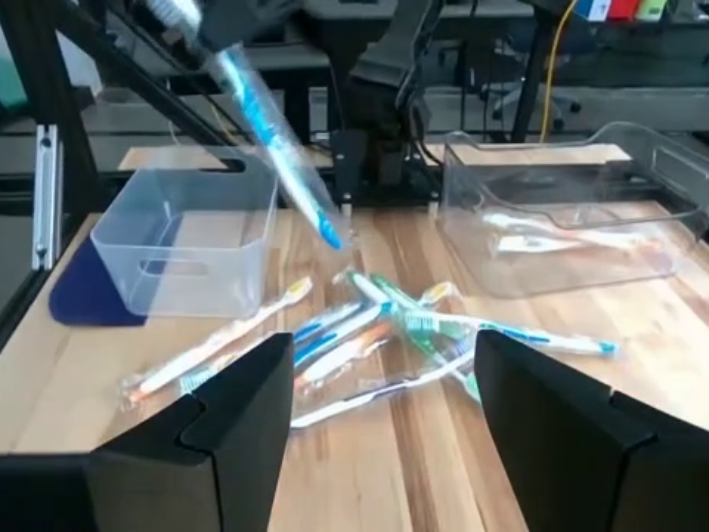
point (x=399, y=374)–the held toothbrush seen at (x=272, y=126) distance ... 22.4 cm.
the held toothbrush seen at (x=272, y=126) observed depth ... 25.7 cm.
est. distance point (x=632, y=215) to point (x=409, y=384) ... 41.1 cm.
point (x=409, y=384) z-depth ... 37.0 cm.
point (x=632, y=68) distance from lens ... 355.5 cm.
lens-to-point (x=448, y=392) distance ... 37.4 cm.
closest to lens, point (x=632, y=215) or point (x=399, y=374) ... Point (x=399, y=374).
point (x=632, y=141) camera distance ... 60.8 cm.
